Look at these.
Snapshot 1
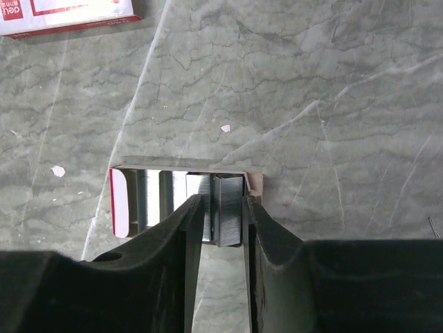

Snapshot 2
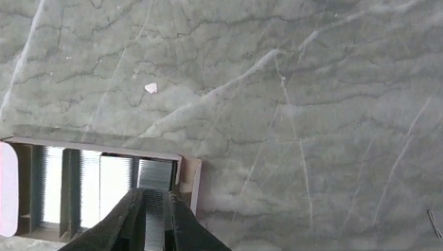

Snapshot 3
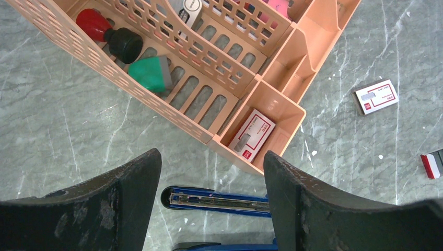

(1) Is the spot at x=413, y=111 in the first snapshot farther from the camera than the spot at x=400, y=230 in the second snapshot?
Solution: no
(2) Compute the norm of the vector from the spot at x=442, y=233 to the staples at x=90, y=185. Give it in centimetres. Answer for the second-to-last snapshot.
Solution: 13.5 centimeters
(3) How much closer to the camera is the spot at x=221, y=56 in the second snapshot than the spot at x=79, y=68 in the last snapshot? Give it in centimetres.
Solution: 15.2 centimeters
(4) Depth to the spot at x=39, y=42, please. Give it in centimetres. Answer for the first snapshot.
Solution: 15.5 centimeters
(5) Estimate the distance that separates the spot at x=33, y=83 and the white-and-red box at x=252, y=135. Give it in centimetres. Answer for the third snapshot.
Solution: 29.6 centimeters
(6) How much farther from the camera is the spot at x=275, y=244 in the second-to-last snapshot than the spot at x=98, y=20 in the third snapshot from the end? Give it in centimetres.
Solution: 2.4 centimeters
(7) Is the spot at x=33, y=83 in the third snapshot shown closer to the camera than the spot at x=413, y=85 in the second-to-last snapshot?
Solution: no
